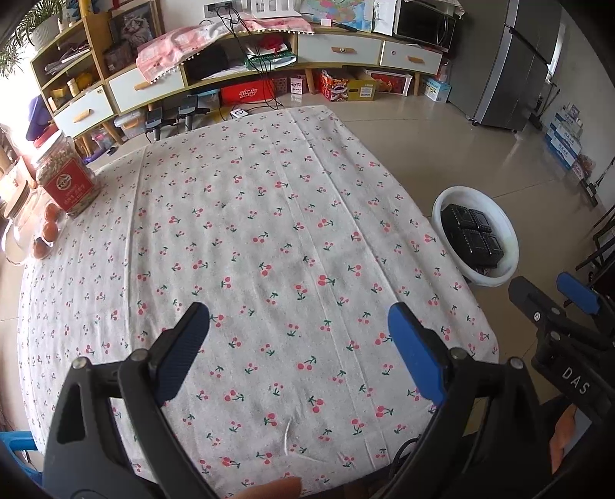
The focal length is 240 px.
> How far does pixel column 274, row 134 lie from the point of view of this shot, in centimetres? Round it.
The estimated depth of pixel column 274, row 134 from the camera is 39 cm.
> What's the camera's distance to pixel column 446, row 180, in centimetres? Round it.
The distance between the lens and pixel column 446, row 180 is 80 cm.
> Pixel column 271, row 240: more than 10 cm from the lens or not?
yes
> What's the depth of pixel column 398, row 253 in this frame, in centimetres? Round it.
The z-distance from the camera to pixel column 398, row 253 is 27 cm.
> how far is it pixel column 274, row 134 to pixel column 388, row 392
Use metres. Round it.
Measured point to point, pixel column 274, row 134 and pixel column 388, row 392 are 0.41 m apart.
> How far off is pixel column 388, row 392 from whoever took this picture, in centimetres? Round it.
Looking through the camera, pixel column 388, row 392 is about 18 cm away.
